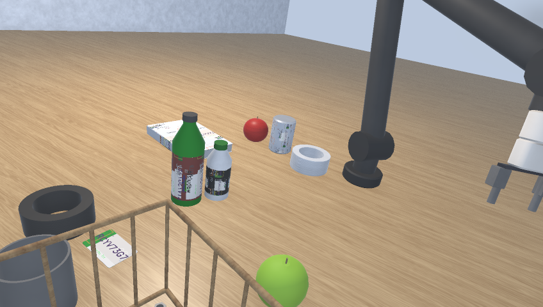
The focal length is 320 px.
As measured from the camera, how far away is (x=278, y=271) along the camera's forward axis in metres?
0.477

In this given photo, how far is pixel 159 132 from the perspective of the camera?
97.4 cm

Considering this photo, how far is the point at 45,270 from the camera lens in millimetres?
346

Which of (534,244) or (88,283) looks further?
(534,244)

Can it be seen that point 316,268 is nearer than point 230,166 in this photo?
Yes

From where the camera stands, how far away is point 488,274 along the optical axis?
25.82 inches

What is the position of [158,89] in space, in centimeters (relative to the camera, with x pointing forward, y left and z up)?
(145.3, 51.2, 28.9)

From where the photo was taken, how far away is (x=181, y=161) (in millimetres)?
659

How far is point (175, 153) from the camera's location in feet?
2.163

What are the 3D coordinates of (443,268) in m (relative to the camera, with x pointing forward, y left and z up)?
(0.651, -0.349, -0.233)

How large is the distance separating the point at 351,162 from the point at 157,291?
2.154 ft

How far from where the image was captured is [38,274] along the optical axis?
0.469 metres

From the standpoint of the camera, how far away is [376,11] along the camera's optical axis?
0.821 meters

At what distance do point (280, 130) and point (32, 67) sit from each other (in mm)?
1267

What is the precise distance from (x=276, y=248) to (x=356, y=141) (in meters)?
0.413

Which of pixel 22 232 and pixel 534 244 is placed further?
pixel 534 244

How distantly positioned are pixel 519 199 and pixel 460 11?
673 millimetres
